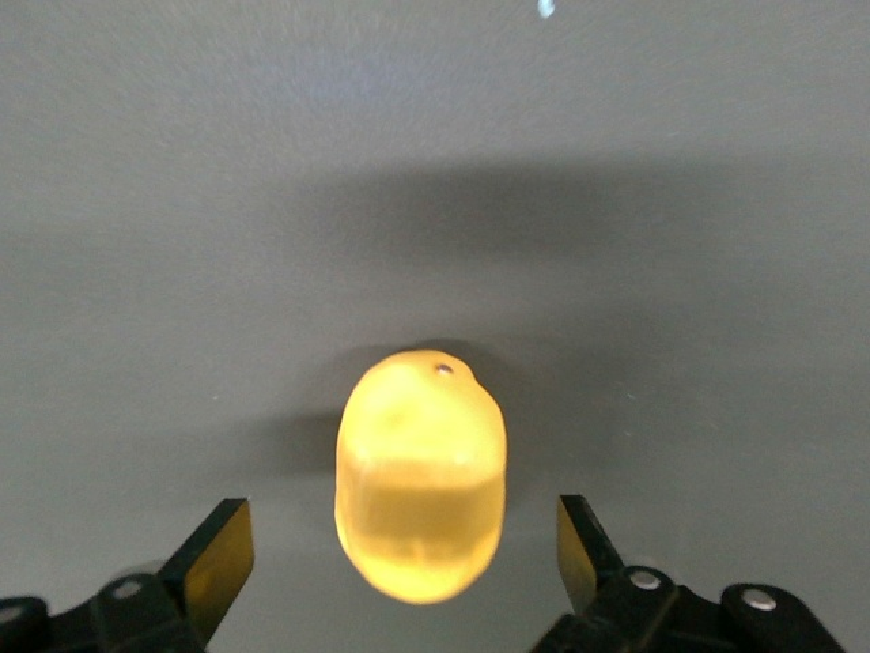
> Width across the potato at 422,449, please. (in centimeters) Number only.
5.4
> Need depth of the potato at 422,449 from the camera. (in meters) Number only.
0.156
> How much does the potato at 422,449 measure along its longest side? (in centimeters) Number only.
8.4
